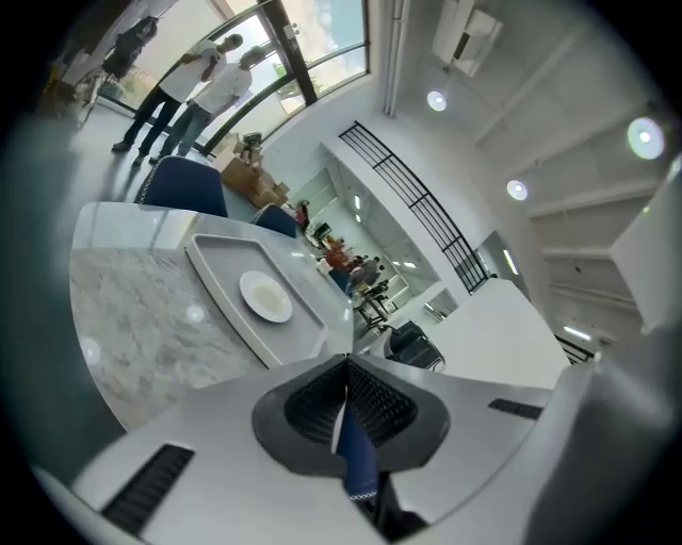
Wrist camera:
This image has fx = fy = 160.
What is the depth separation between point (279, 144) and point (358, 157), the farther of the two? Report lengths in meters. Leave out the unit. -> 0.78
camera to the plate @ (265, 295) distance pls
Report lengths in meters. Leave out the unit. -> 0.39
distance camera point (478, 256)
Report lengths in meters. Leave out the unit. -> 3.80
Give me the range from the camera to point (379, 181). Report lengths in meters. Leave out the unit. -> 3.82
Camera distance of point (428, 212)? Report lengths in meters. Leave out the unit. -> 3.76
